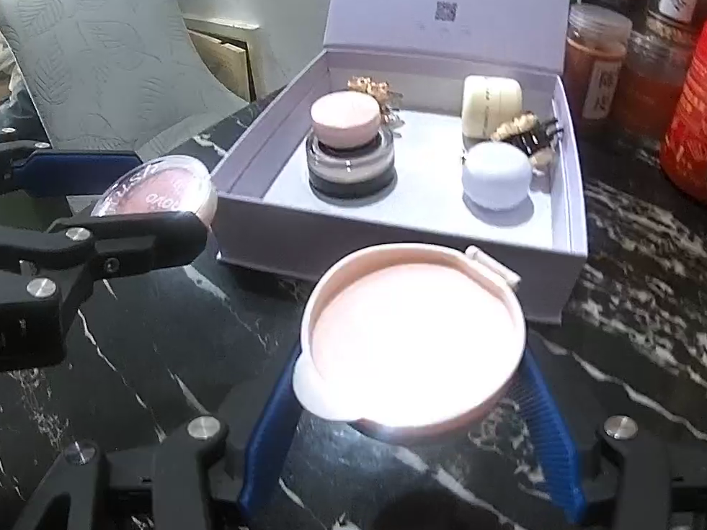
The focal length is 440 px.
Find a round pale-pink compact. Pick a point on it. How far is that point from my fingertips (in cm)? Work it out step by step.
Where the fingertips would meet: at (414, 347), depth ~ 12.9 cm
Round pale-pink compact: at (347, 118), depth ~ 30.4 cm
Ahead = object depth - fingertip depth = 30.4 - 12.9 = 17.5 cm
Right of the fingertips ~ -4.5 cm
Down from the fingertips ~ -11.2 cm
Straight-line distance = sqrt(ahead**2 + right**2 + down**2) = sqrt(17.5**2 + (-4.5)**2 + (-11.2)**2) = 21.3 cm
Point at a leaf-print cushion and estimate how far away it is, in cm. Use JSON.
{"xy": [95, 31], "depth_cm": 66.1}
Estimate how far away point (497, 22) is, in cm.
36.4
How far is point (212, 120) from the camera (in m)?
0.885
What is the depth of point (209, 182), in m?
0.152
